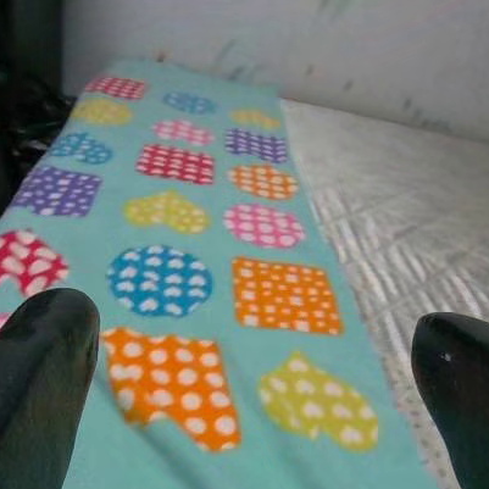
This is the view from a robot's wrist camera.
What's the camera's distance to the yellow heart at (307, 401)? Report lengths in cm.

It's 48.6 cm away.

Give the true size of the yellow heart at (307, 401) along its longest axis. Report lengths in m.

I'd guess 0.123 m.

